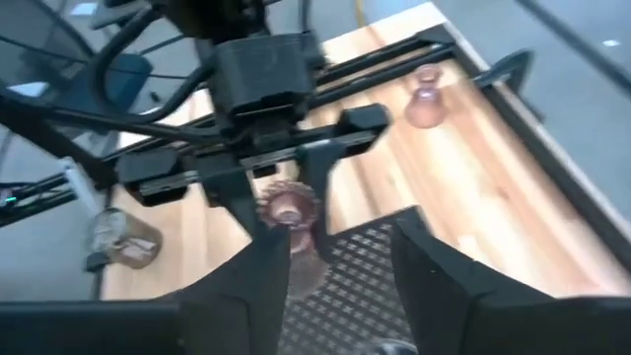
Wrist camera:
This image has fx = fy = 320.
Input: i need the depth for the point at (x=500, y=264)
Options: 3.9 centimeters | 41.0 centimeters | 18.7 centimeters | 8.5 centimeters
Output: 41.0 centimeters
Input: Of the point at (x=172, y=52) and the point at (x=504, y=270), which sits deeper in the scene?
Options: the point at (x=504, y=270) | the point at (x=172, y=52)
Output: the point at (x=172, y=52)
Input: Does the point at (x=602, y=123) appear deeper in the image than the point at (x=606, y=271)?
Options: Yes | No
Output: Yes
Input: Depth-wise, the point at (x=158, y=288) or the point at (x=282, y=280): which comes first?
Options: the point at (x=282, y=280) | the point at (x=158, y=288)
Output: the point at (x=282, y=280)
Input: What distance separates the point at (x=602, y=123) from the point at (x=282, y=280)?
Options: 54.8 centimeters | 175.9 centimeters | 98.2 centimeters | 315.2 centimeters
Output: 175.9 centimeters
